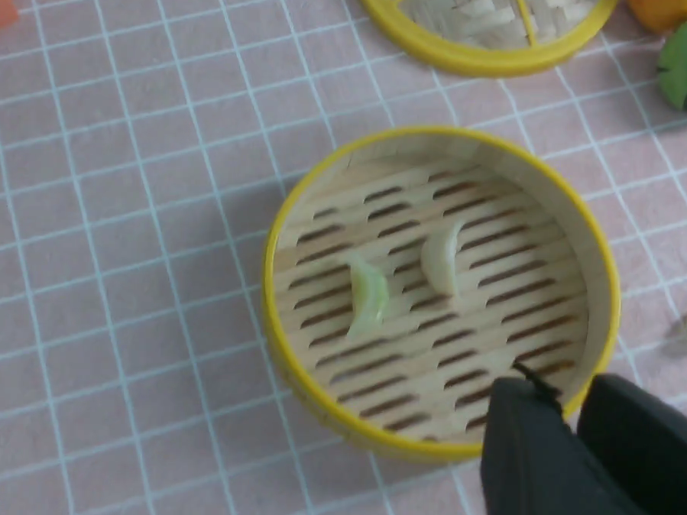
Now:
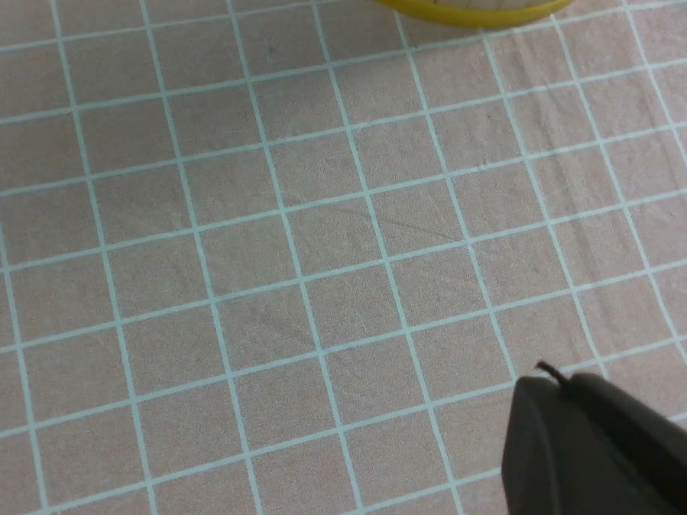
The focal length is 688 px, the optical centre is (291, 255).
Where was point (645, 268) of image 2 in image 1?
out of view
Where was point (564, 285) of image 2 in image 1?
out of view
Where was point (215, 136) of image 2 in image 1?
out of view
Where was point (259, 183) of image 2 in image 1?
out of view
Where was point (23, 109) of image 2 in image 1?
out of view
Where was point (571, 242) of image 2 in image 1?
out of view
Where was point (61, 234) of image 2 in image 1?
out of view
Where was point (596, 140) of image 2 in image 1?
out of view
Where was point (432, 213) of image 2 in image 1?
out of view
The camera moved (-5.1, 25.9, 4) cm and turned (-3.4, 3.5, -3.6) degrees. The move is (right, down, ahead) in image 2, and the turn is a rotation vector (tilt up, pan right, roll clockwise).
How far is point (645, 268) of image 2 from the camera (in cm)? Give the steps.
Match in image 1: out of view, so can't triangulate
Depth by eye ≈ 40.0 cm
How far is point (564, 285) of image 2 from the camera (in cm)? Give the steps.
Match in image 1: out of view, so can't triangulate
Depth by eye ≈ 39.1 cm
